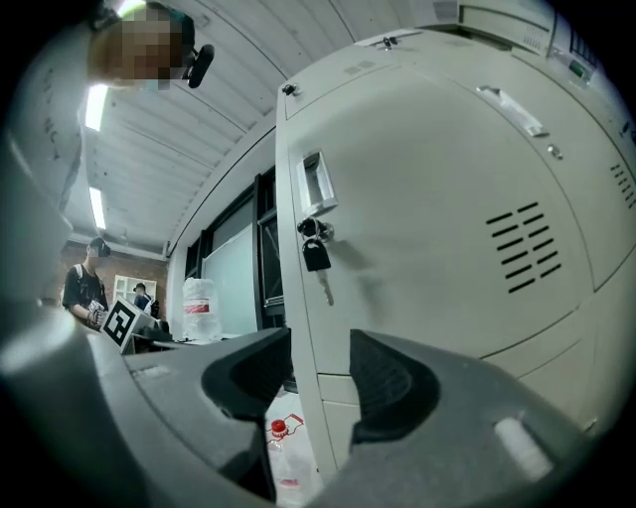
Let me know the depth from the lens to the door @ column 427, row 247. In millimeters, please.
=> 106 mm.
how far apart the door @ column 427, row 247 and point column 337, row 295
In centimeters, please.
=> 8.9 cm.
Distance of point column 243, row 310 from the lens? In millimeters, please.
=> 1373 mm.
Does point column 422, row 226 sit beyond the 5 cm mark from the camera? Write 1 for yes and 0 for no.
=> 1
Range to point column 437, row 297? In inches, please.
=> 3.7 in.
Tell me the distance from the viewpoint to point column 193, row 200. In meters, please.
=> 2.040 m.
